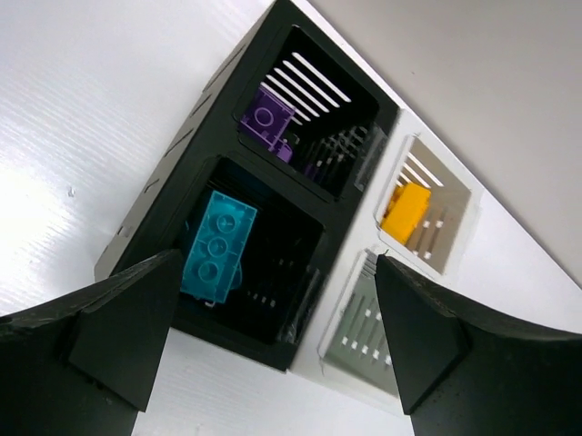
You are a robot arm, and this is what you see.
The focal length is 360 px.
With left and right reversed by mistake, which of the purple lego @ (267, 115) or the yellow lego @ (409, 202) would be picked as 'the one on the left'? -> the yellow lego
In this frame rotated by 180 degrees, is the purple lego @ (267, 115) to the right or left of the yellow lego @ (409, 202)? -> right
